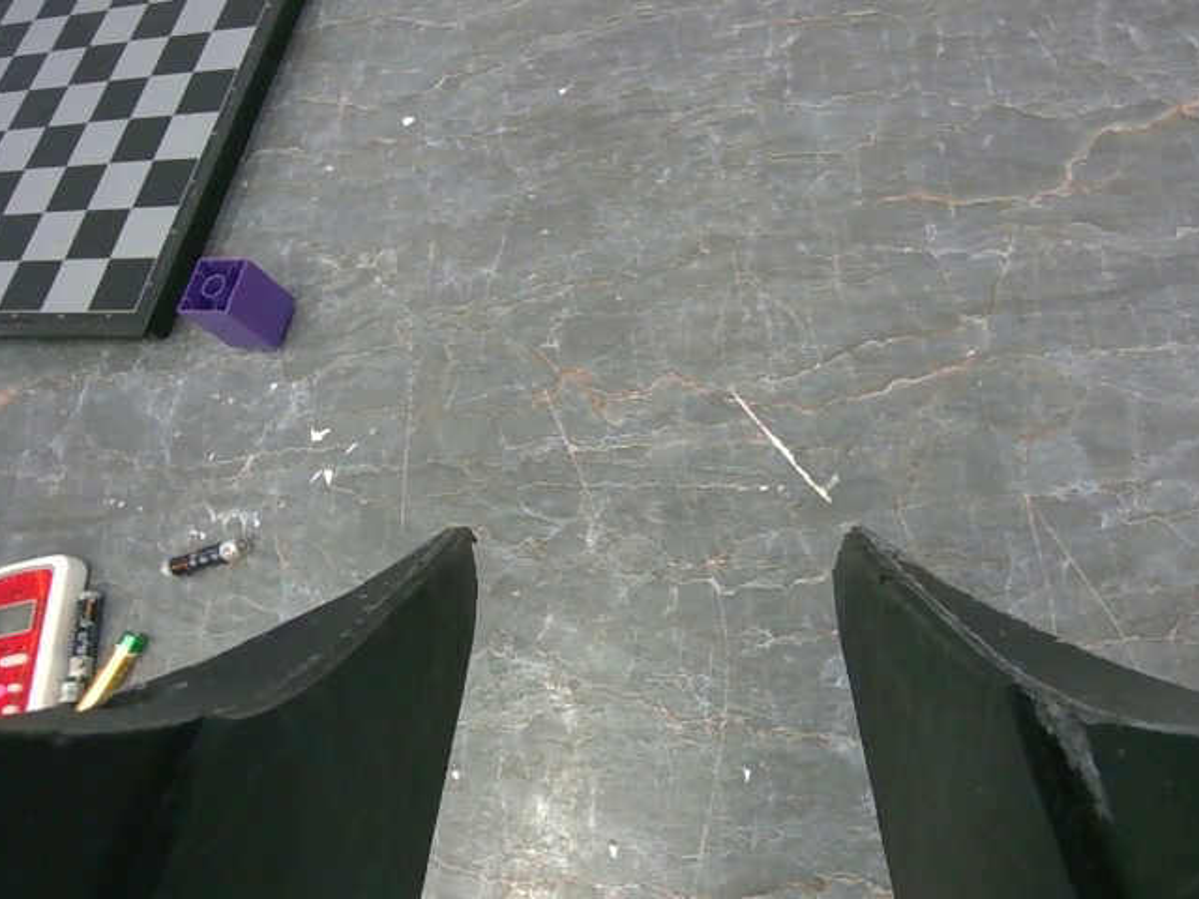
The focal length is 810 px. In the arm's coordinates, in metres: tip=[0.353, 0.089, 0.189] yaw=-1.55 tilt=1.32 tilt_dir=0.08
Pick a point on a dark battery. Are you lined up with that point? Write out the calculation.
Dark battery: at (207, 557)
Where the gripper would land, going straight down: (770, 683)
Offset right in the picture ≈ -0.264 m
Offset up in the picture ≈ 0.066 m
Picture right, in the arm's axes = (cos(yaw), sin(yaw)) = (cos(-1.55), sin(-1.55)) = (0.021, -1.000)
Picture up, in the arm's axes = (-sin(yaw), cos(yaw)) = (1.000, 0.021)
Move = offset right · picture right + offset up · picture up = -0.264 · (0.021, -1.000) + 0.066 · (1.000, 0.021) = (0.060, 0.265) m
New position = tip + move = (0.353, 0.089) + (0.060, 0.265) = (0.413, 0.354) m
Distance to move = √(0.060² + 0.265²) = 0.272 m
Lined up (within 0.02 m)? 0.272 ≥ 0.02, so no
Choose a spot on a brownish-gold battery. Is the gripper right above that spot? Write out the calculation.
Brownish-gold battery: at (113, 669)
Where the gripper would land, going straight down: (770, 683)
Offset right in the picture ≈ -0.306 m
Offset up in the picture ≈ 0.015 m
Picture right, in the arm's axes = (cos(yaw), sin(yaw)) = (cos(-1.55), sin(-1.55)) = (0.021, -1.000)
Picture up, in the arm's axes = (-sin(yaw), cos(yaw)) = (1.000, 0.021)
Move = offset right · picture right + offset up · picture up = -0.306 · (0.021, -1.000) + 0.015 · (1.000, 0.021) = (0.009, 0.306) m
New position = tip + move = (0.353, 0.089) + (0.009, 0.306) = (0.362, 0.395) m
Distance to move = √(0.009² + 0.306²) = 0.306 m
Lined up (within 0.02 m)? 0.306 ≥ 0.02, so no
